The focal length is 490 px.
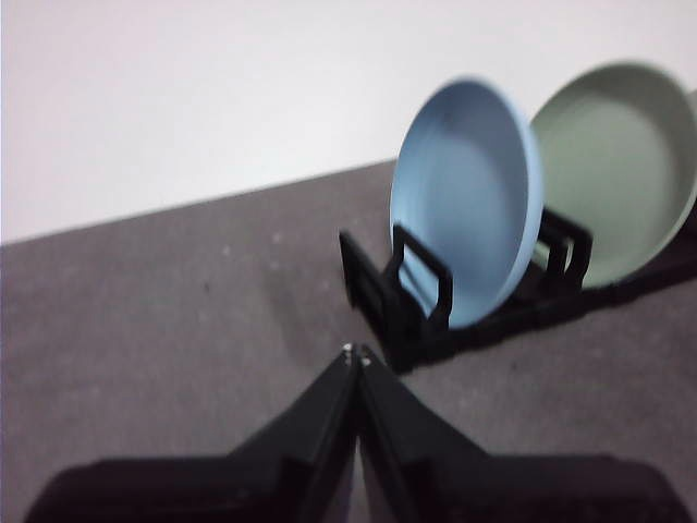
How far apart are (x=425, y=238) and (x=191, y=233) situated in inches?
13.49

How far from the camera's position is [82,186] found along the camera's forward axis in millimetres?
707

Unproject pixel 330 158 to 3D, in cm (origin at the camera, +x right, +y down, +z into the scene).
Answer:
(-4.3, -17.0, 80.7)

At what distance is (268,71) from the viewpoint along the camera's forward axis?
2.363 feet

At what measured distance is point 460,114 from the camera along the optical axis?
416 mm

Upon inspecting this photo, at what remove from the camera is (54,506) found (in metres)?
0.052

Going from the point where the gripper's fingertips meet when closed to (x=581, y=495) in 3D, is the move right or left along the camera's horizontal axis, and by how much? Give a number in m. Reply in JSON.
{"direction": "right", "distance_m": 0.024}

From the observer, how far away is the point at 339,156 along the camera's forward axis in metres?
0.811

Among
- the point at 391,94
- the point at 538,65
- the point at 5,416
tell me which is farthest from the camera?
the point at 538,65

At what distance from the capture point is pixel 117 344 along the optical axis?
0.463 m

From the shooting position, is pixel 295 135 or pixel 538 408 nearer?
pixel 538 408

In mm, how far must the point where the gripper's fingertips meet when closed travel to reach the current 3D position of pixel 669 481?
255

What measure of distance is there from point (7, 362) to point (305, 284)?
0.934 feet

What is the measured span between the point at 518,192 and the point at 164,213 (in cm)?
55.5

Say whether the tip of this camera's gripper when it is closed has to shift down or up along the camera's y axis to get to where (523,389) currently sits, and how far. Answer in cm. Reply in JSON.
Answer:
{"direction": "down", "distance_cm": 6.5}

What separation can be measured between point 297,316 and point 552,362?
8.91 inches

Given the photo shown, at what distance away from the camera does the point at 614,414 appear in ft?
1.082

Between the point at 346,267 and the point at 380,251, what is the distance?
11.0 centimetres

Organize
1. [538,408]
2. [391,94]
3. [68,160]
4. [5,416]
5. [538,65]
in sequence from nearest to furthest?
[538,408] → [5,416] → [68,160] → [391,94] → [538,65]

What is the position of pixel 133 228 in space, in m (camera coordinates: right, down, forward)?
(-0.314, -0.048, 0.698)

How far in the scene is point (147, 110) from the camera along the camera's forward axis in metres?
0.693

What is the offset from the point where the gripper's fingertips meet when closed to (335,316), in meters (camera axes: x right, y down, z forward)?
(-0.019, 0.024, 0.331)

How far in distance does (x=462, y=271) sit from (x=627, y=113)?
196 millimetres

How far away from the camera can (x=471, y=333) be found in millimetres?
389

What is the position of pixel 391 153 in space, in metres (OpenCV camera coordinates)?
(0.059, -0.185, 0.838)

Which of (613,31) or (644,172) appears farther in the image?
(613,31)

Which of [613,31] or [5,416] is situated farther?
[613,31]
